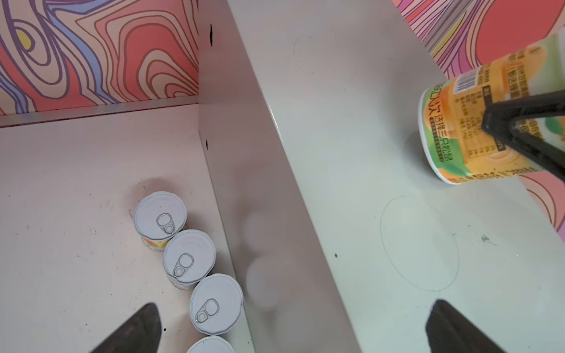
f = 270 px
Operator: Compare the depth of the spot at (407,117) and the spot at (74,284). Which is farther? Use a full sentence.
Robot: In terms of distance to the camera, between the spot at (407,117) and the spot at (74,284) the larger belongs to the spot at (74,284).
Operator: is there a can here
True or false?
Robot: true
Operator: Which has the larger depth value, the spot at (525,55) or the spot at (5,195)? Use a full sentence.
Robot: Between the spot at (525,55) and the spot at (5,195), the one lying at greater depth is the spot at (5,195).
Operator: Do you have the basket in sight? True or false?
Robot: false
